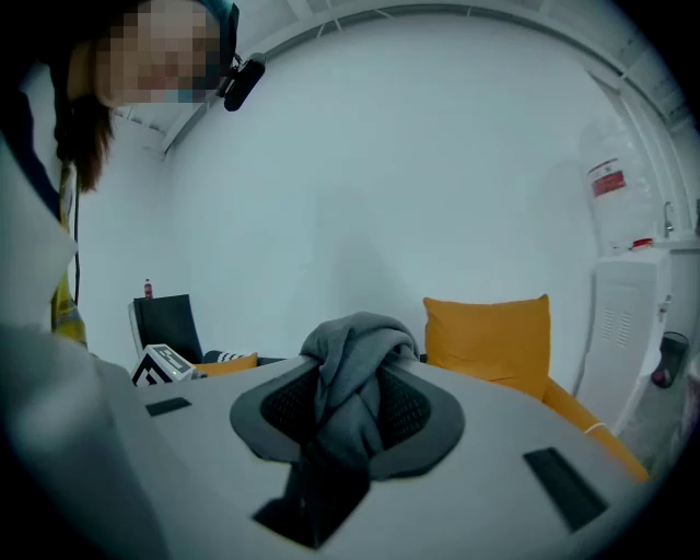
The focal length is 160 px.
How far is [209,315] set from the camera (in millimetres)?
783

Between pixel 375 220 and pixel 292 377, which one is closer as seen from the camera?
pixel 292 377

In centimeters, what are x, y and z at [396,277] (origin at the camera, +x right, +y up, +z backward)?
(13.8, -0.4, -50.6)

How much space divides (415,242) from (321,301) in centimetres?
37.3

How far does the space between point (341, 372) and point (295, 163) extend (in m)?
0.748

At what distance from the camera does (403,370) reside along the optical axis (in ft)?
0.263

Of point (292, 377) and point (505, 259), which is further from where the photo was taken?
point (505, 259)

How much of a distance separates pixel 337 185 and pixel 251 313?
2.145ft

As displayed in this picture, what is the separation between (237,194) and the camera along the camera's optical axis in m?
0.676

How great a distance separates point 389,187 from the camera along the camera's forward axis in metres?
0.495

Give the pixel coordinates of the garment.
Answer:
(351, 351)

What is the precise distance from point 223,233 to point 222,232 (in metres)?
0.013

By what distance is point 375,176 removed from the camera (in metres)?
0.505

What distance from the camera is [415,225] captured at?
0.483 metres

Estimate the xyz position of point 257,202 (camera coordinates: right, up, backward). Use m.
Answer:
(-0.419, 0.324, -0.641)

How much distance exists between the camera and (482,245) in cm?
42.8

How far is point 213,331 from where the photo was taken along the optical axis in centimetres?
78.0

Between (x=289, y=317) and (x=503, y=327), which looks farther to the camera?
(x=289, y=317)
